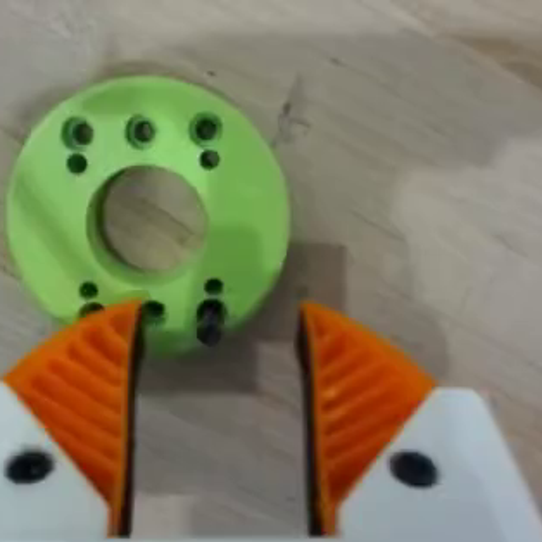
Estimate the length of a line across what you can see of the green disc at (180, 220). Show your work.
Physical span ≈ 8.7 cm
Endpoints: (16, 165), (283, 255)
Span in the image = √((283 - 16)² + (255 - 165)²) = 282 px
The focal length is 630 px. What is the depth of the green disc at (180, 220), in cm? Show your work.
Distance from the camera = focal length · physical span / span in the image = 630 · 8.7 / 282 = 19.4 cm
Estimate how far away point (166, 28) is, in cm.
19.9
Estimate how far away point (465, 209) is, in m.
0.211
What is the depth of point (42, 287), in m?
0.202
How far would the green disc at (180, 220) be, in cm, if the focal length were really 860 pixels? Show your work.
Distance from the camera = focal length · physical span / span in the image = 860 · 8.7 / 282 = 26.5 cm
